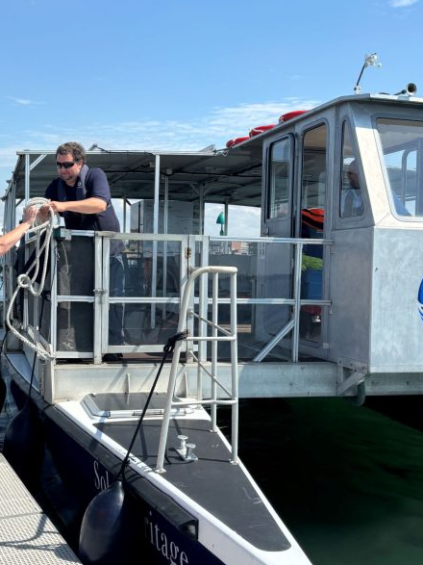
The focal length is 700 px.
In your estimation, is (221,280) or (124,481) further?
(221,280)

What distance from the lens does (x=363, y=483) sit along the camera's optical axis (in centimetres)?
705

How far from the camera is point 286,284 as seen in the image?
21.1 feet

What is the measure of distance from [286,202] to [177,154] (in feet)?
5.85

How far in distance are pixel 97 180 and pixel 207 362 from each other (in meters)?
1.68

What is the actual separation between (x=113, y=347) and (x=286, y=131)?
2.89 metres

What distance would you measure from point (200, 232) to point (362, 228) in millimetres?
6165

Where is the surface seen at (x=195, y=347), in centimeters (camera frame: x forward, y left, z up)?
(573, 13, -54)

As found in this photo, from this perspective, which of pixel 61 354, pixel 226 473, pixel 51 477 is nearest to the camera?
pixel 226 473

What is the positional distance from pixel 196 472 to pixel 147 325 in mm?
1895

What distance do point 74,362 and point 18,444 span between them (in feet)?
3.36

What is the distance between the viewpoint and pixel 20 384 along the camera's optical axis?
698 cm

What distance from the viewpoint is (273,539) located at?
3.24 m

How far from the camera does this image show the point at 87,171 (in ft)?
18.8

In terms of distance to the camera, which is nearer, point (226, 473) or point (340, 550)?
point (226, 473)

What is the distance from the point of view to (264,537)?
128 inches

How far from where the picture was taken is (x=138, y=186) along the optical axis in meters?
11.1

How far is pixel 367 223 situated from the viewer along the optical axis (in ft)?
17.6

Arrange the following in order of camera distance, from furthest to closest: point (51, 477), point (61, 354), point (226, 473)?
point (51, 477) → point (61, 354) → point (226, 473)

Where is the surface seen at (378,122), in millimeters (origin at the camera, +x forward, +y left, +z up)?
(5747, -1361, 1306)

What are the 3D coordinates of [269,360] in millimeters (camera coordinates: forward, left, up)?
(6264, -518, -695)

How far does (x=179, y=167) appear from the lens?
940 centimetres

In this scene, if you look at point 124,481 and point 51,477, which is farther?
point 51,477
